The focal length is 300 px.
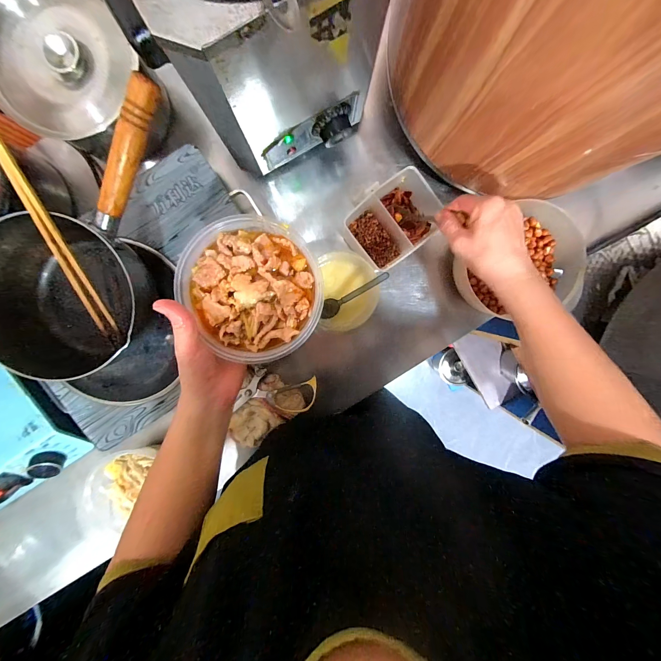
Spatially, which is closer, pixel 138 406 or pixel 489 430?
pixel 138 406

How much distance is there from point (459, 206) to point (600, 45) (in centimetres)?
15.7

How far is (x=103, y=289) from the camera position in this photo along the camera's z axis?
0.403 meters

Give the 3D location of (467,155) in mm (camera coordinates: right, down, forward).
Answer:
(161, -206, 350)

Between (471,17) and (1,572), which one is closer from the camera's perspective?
(471,17)

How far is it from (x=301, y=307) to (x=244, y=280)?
64 mm

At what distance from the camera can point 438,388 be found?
1.258 metres

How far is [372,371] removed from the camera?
511 millimetres

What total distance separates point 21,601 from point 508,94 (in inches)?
55.49

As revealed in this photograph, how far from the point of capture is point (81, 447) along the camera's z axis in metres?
0.460

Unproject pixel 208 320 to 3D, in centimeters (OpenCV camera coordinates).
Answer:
(-13.0, -1.1, 31.6)

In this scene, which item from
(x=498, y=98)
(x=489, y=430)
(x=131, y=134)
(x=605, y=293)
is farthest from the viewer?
(x=489, y=430)

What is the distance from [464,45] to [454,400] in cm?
123.1

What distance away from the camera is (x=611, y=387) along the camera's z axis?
27.3 cm

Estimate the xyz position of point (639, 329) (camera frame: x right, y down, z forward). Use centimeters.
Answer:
(40.3, -0.1, 38.7)

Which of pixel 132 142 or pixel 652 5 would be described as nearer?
pixel 652 5

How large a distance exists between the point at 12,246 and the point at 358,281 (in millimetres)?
430

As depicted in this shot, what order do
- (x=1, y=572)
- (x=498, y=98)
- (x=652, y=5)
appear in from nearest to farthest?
(x=652, y=5) < (x=498, y=98) < (x=1, y=572)

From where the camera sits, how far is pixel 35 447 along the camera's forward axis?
1.393ft

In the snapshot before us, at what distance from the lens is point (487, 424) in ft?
4.144

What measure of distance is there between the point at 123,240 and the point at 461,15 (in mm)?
411

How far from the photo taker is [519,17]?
20.8 centimetres

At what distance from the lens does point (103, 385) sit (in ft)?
1.391
